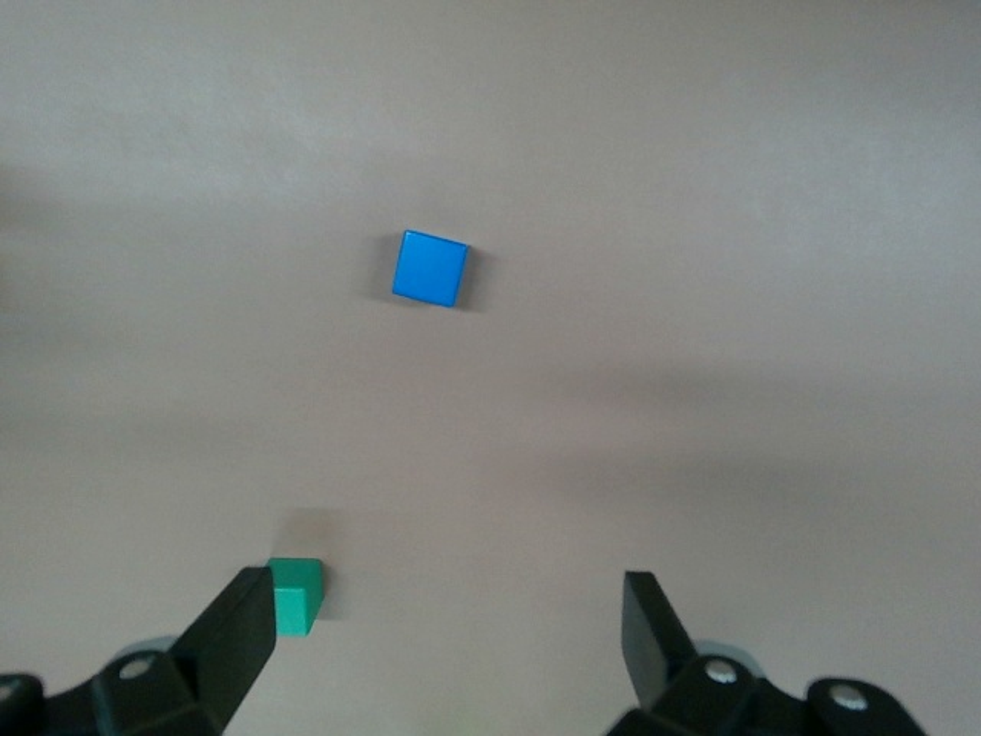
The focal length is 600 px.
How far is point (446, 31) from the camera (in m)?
0.46
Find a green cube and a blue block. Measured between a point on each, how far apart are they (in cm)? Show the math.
Green cube: at (298, 578), depth ≈ 53.5 cm
Blue block: at (431, 261), depth ≈ 45.3 cm
Offset in the image plane ≈ 30.1 cm
Depth offset = 53.5 - 45.3 = 8.2 cm
Straight-line distance = √(offset in the image plane² + depth offset²) = √(30.1² + 8.2²) = 31.2 cm
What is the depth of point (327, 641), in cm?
58.8
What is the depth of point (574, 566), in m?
0.57
